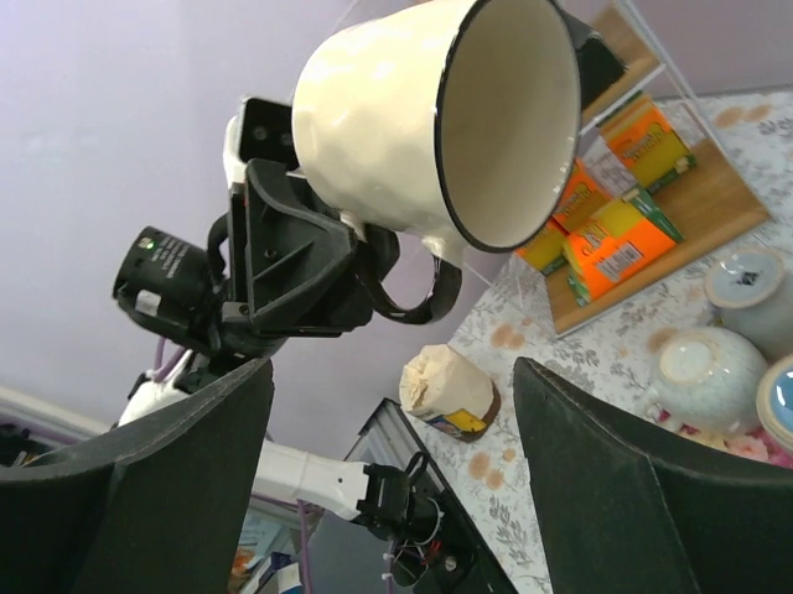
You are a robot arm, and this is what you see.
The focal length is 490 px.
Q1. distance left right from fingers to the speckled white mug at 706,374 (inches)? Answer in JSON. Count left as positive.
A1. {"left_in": -10.9}

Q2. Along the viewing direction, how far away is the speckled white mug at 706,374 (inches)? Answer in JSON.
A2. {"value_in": 16.8}

